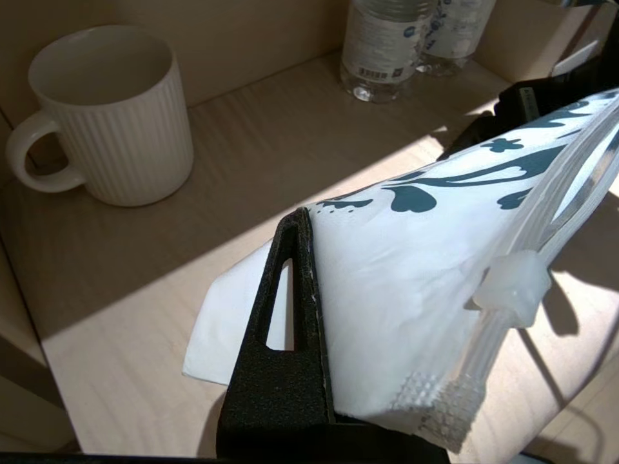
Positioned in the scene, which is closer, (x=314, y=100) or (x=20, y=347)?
(x=20, y=347)

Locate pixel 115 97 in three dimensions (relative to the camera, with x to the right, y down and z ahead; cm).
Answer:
(-14.5, -10.1, 30.3)

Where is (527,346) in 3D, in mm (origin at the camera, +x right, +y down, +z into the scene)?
(138, 73, 276)

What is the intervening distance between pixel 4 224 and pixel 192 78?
19.2 centimetres

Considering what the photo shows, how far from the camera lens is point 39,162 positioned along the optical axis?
0.301 metres

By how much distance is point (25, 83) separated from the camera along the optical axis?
0.277 metres

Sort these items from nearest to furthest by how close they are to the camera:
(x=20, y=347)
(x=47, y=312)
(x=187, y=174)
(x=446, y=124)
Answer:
(x=20, y=347), (x=47, y=312), (x=187, y=174), (x=446, y=124)

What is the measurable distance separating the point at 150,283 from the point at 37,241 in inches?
3.71

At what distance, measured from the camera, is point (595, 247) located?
12.83 inches

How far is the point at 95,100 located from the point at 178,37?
0.284 ft

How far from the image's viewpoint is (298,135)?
1.217 ft

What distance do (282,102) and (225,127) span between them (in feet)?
0.206

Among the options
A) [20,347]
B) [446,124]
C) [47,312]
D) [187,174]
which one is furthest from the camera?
[446,124]

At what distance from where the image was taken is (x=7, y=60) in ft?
0.865

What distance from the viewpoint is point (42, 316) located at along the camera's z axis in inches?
9.98

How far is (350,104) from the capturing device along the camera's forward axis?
1.315 feet

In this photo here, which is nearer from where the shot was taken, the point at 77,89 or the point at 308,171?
the point at 77,89

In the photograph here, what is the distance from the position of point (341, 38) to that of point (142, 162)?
0.888 ft

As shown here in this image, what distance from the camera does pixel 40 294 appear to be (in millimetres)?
263

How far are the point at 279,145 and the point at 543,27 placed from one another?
25.7 cm

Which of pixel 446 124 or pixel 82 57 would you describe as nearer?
pixel 82 57

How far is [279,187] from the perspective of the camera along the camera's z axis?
13.10 inches

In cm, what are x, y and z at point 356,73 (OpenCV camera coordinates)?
(4.1, -14.3, 38.3)
